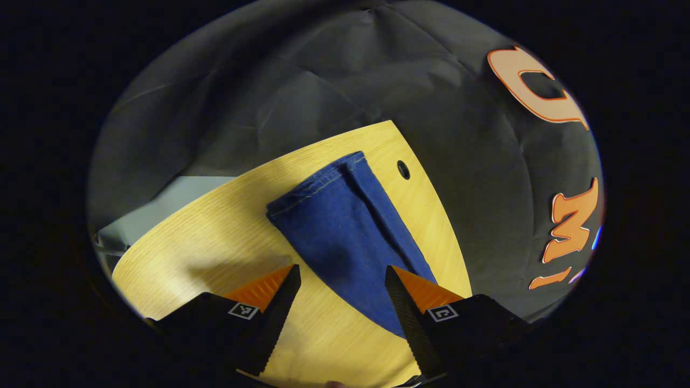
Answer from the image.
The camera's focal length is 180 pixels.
**Question:** Estimate how far from the lens the spot at pixel <446, 184> is.
**Answer:** 49.5 centimeters.

**Question:** At what distance from the camera does the spot at pixel <423, 242> appear?
**Answer:** 40.4 centimeters.

**Question:** In this picture, how far from the camera is the spot at pixel <299, 82>?
**Answer:** 40.8 centimeters.

**Question:** how far between the spot at pixel <423, 242> and the spot at pixel <446, 184>
**Answer:** 24.1 centimeters.

